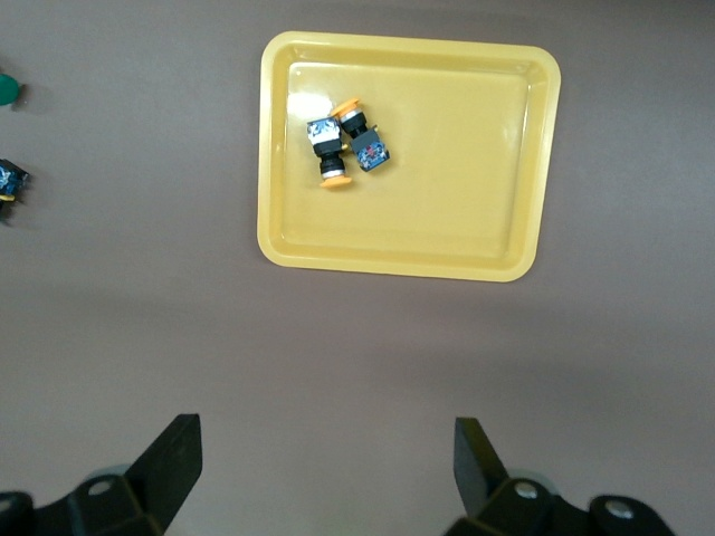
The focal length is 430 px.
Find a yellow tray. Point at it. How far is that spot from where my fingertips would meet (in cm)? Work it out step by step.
Where the fingertips would meet: at (331, 427), depth ≈ 16.4 cm
Yellow tray: at (463, 112), depth ≈ 51.0 cm
Ahead = object depth - fingertip depth = 51.0 - 16.4 = 34.6 cm
Right of the fingertips ≈ 13.2 cm
Down from the fingertips ≈ -24.6 cm
Total distance = √(ahead² + right² + down²) = √(34.6² + 13.2² + (-24.6)²) = 44.5 cm
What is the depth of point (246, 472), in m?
0.615
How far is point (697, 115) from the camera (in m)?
0.501
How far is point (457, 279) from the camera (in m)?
0.549
